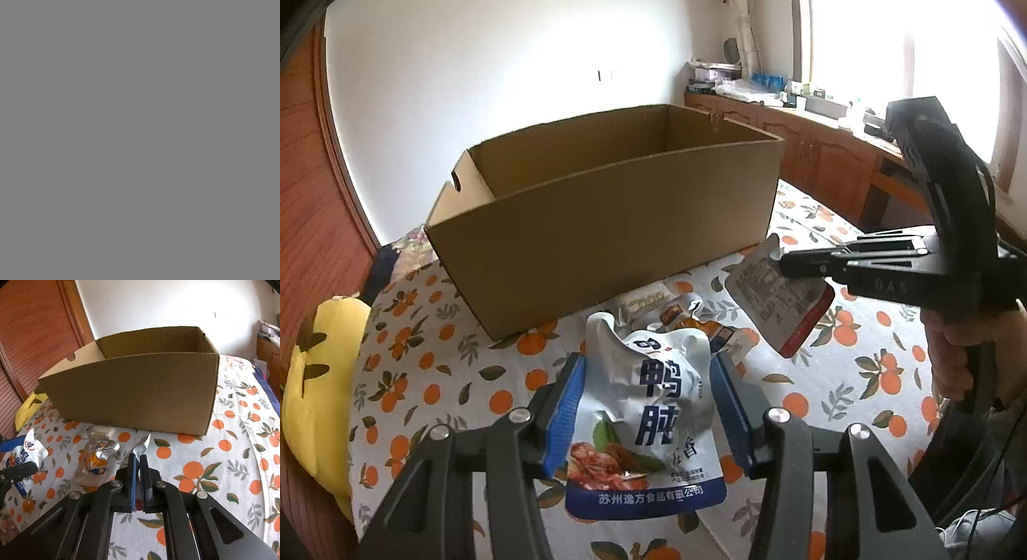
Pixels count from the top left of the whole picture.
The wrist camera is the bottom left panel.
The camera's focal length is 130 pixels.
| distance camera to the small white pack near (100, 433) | 20.7 centimetres |
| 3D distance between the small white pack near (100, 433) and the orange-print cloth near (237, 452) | 21.2 centimetres |
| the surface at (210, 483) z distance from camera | 13.0 centimetres |
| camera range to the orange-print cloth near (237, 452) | 14.6 centimetres |
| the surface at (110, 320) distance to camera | 156.1 centimetres |
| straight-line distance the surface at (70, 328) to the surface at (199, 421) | 121.2 centimetres |
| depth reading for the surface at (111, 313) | 146.0 centimetres |
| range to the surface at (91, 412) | 21.9 centimetres |
